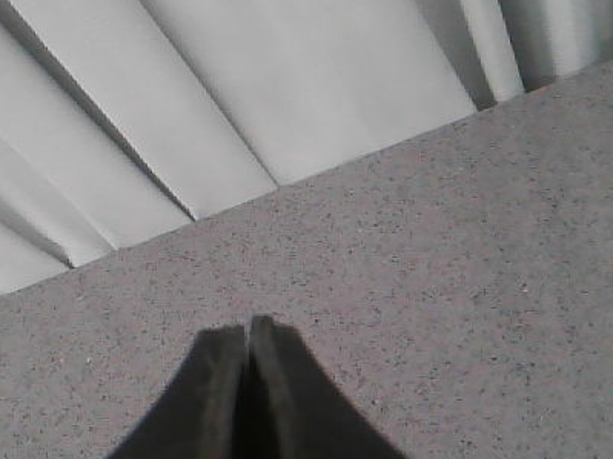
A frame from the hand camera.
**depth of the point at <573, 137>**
62.1 centimeters

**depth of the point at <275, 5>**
57.7 centimeters

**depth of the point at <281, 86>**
63.4 centimeters

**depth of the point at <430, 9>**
61.5 centimeters

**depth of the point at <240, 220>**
70.1 centimeters

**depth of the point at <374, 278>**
60.6 centimeters

